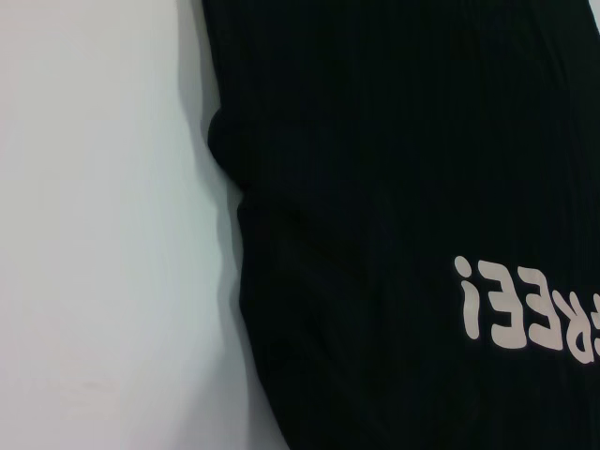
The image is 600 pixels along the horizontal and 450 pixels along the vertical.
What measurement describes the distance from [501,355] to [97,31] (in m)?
0.272

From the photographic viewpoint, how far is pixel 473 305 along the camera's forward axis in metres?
0.335

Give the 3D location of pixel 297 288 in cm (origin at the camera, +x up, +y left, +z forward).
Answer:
(-2.5, -0.2, 23.8)

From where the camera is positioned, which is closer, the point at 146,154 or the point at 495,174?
the point at 146,154

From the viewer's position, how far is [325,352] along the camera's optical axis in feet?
0.781

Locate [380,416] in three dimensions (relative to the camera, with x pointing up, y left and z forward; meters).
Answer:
(-0.083, -0.038, 0.254)

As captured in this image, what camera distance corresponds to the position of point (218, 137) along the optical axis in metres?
0.259

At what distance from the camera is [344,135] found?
1.028 feet

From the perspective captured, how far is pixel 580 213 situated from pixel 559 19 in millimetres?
255

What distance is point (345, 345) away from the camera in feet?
0.822

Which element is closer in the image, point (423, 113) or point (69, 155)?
point (69, 155)

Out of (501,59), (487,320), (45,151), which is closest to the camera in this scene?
(45,151)

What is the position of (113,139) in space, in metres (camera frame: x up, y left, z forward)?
(0.037, 0.074, 0.235)

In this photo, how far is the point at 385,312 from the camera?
280 mm

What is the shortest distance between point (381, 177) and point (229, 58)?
0.105 meters

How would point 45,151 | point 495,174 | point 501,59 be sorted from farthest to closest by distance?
point 501,59 → point 495,174 → point 45,151

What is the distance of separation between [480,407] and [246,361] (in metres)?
0.143

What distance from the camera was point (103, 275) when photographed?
211 mm

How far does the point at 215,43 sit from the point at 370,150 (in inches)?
4.06

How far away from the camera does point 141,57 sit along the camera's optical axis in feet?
0.854

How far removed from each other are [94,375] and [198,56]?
0.161m

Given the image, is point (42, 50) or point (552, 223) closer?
point (42, 50)

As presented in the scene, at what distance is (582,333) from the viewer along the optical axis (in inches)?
15.61
